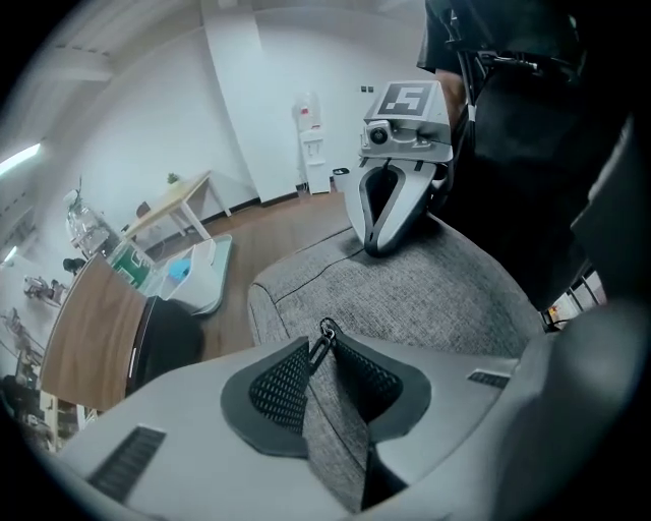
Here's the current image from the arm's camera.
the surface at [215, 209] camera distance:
2008 millimeters
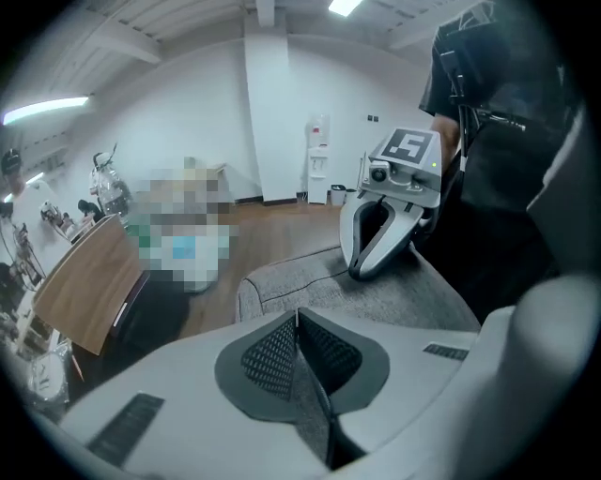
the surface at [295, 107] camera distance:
1494 millimeters
